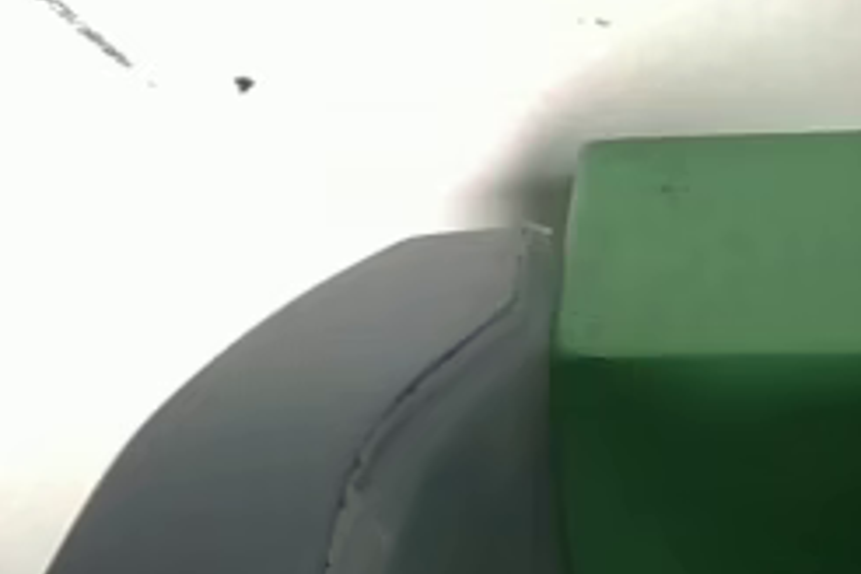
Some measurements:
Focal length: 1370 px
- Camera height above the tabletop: 13 centimetres.
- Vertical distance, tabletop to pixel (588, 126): 0 centimetres.
